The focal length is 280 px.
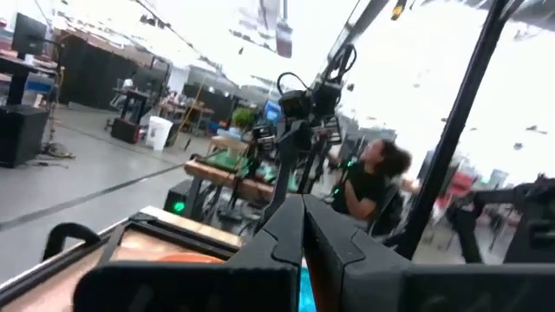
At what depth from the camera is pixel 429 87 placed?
14.807 ft

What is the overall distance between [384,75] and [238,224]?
342.0 centimetres

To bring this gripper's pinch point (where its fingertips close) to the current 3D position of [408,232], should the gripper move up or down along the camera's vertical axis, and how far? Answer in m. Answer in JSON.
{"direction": "down", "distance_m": 0.179}

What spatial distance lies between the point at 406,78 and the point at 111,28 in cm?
542.5

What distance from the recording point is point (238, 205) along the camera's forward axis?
3.188 m

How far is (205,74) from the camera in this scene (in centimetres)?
549.5

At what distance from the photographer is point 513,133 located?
4052mm

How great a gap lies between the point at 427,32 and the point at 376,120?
4.827ft

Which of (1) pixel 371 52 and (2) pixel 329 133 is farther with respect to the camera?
(1) pixel 371 52

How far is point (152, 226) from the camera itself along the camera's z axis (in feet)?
2.622

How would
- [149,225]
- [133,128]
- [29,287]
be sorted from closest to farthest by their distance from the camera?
[29,287], [149,225], [133,128]

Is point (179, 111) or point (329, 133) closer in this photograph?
point (329, 133)

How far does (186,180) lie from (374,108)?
133.99 inches

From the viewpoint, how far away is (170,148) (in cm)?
579.5

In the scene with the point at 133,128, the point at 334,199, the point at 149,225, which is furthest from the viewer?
the point at 133,128

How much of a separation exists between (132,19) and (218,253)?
608.3cm

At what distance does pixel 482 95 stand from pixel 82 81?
6.992m

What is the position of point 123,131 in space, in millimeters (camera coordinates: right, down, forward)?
(-2974, -521, 5334)

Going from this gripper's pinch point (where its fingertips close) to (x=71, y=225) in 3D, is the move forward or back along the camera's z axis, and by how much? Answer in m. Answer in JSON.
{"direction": "forward", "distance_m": 0.497}

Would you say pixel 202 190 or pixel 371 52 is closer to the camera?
pixel 202 190

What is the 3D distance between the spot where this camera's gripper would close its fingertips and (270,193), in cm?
170.2

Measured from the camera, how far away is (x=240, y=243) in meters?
0.882

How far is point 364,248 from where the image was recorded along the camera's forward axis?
64 mm

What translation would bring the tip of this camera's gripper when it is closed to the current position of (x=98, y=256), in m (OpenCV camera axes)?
(-0.407, 0.195, 0.500)

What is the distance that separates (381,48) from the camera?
14.617 feet

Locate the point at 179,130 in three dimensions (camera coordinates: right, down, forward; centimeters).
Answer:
(-203.6, -57.2, 570.4)

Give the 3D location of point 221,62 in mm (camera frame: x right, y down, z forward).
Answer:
(-1113, -1851, 5416)
